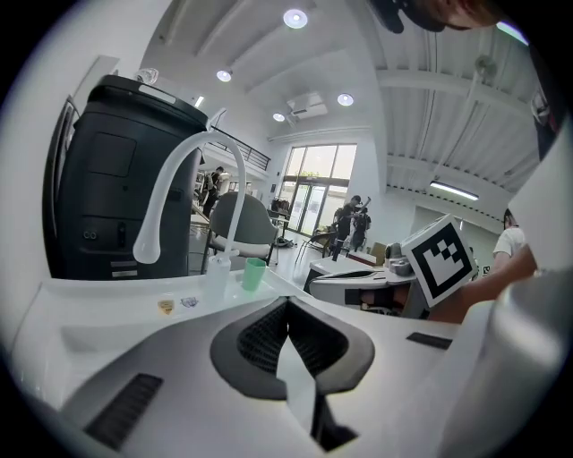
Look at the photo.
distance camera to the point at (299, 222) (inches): 219.3
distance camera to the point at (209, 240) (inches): 34.6
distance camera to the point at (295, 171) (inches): 227.1
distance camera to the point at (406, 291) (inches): 3.9
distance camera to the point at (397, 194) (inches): 133.6
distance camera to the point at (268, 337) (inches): 2.9
